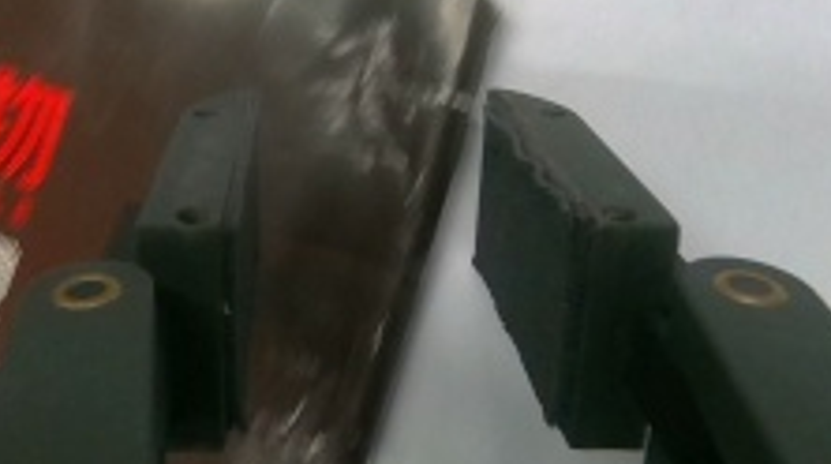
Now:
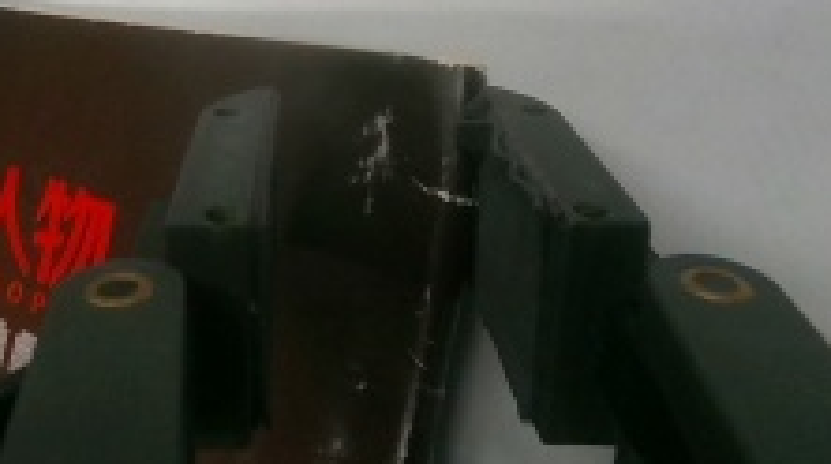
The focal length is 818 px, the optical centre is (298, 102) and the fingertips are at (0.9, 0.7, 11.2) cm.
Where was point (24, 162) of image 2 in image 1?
out of view
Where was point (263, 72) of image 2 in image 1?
out of view
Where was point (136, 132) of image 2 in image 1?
[100, 34]
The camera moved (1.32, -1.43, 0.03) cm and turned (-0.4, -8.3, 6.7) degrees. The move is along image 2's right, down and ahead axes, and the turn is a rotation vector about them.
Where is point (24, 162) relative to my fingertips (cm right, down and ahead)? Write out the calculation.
Same point in image 1: out of view, so can't triangulate
Depth ~ 14.4 cm
Right of the camera = (x - centre x) * depth / focal length = (24 - 298) * 14.4 / 818 = -4.8 cm
Down from the camera = (y - centre y) * depth / focal length = (162 - 102) * 14.4 / 818 = 1.1 cm
From the fingertips = (right, down, depth) - fingertips = (-4.8, 1.1, 14.4) - (0.9, 0.7, 11.2) = (-5.7, 0.4, 3.2) cm
Is that point where the fingertips would close? no
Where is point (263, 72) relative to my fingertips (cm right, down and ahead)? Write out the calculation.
Same point in image 1: out of view, so can't triangulate
Depth ~ 11.4 cm
Right of the camera = (x - centre x) * depth / focal length = (263 - 298) * 11.4 / 818 = -0.5 cm
Down from the camera = (y - centre y) * depth / focal length = (72 - 102) * 11.4 / 818 = -0.4 cm
From the fingertips = (right, down, depth) - fingertips = (-0.5, -0.4, 11.4) - (0.9, 0.7, 11.2) = (-1.4, -1.1, 0.2) cm
Is that point where the fingertips would close? yes
